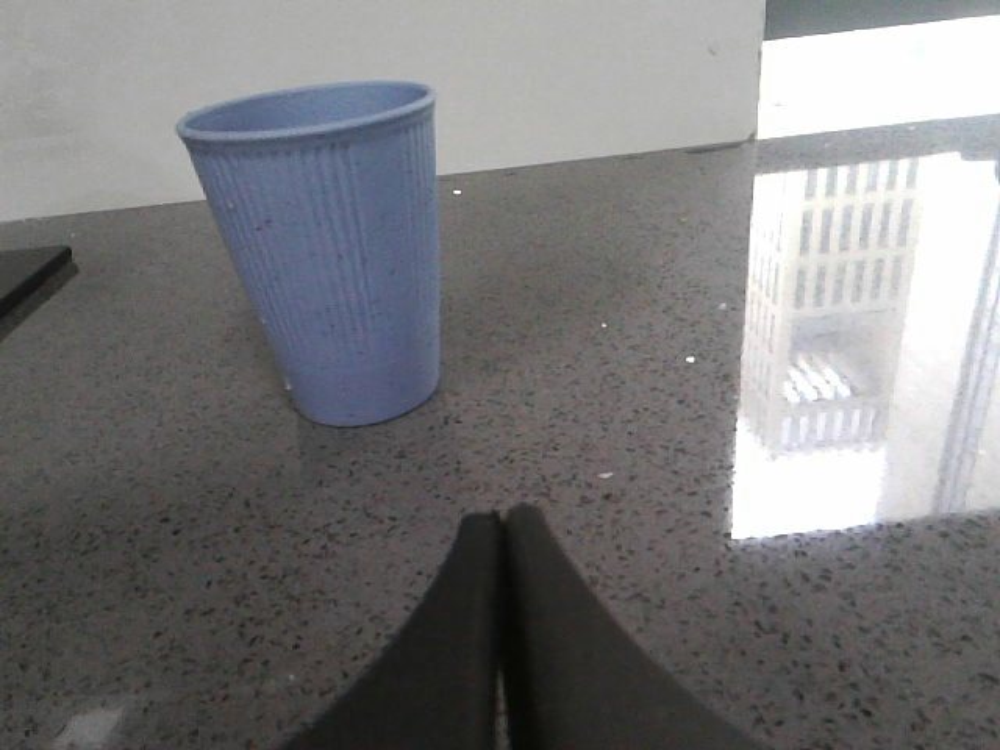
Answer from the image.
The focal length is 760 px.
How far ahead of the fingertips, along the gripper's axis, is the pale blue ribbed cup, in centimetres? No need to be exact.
Approximately 13 centimetres

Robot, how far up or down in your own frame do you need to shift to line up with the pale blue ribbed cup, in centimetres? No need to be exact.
Up: 2 centimetres

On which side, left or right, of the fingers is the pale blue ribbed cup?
Left

